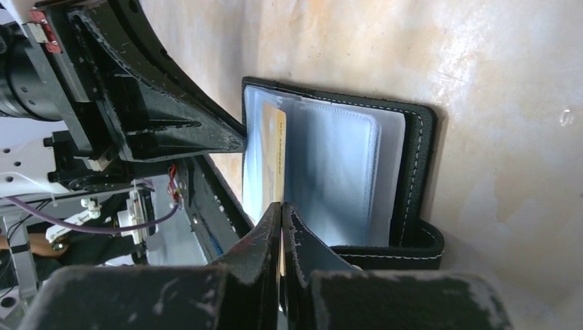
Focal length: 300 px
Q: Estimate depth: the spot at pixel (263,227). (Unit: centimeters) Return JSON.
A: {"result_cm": 10.7}
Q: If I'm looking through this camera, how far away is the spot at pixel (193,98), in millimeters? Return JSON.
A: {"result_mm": 200}
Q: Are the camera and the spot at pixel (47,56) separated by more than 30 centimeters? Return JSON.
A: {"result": false}
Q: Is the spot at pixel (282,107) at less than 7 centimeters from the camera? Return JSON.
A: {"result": false}
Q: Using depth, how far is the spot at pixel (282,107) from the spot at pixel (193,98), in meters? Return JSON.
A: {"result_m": 0.073}
